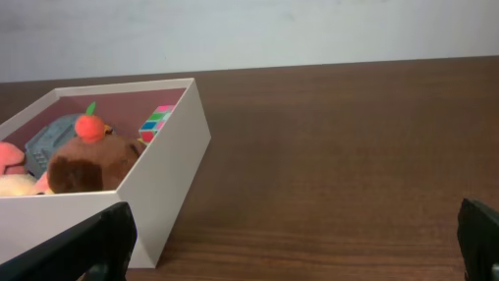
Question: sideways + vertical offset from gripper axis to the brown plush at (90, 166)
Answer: 0.164 metres to the left, 0.085 metres down.

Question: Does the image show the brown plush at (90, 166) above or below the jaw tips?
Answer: Above.

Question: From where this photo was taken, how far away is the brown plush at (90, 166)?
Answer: 0.261 metres.

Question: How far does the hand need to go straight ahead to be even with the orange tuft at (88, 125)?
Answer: 0.157 metres.

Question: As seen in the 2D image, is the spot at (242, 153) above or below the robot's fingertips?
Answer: Above.

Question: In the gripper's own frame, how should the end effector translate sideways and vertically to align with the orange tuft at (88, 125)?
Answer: 0.166 metres to the left, 0.054 metres down.

